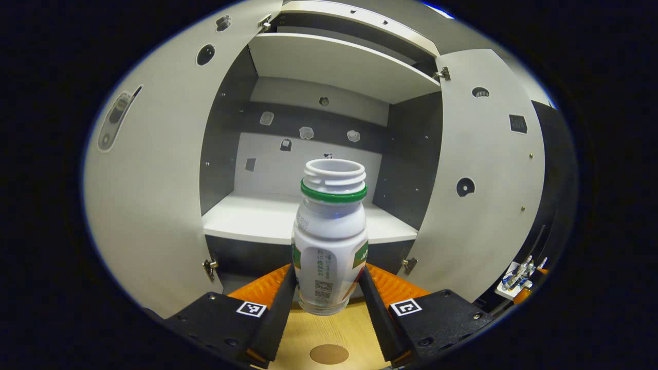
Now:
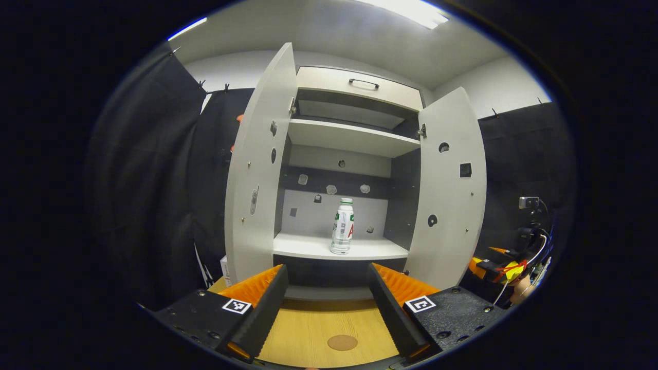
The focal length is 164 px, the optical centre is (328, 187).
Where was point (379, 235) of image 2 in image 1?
[368, 201]
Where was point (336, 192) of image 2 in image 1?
[313, 137]
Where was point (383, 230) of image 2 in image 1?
[373, 195]
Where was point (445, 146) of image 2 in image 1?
[482, 91]
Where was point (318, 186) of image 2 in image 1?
[289, 128]
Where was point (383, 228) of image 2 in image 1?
[374, 192]
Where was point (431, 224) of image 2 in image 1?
[462, 192]
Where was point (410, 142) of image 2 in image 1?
[429, 80]
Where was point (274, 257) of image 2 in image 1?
[208, 240]
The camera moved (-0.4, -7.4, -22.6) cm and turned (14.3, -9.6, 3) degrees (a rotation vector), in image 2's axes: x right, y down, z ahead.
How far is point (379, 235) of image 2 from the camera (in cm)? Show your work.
In image 1: (368, 201)
Lens distortion: too large to triangulate
Depth by eye ≈ 79.8 cm
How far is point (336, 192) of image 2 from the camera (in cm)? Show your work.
In image 1: (313, 137)
Lens distortion: too large to triangulate
Depth by eye ≈ 78.2 cm
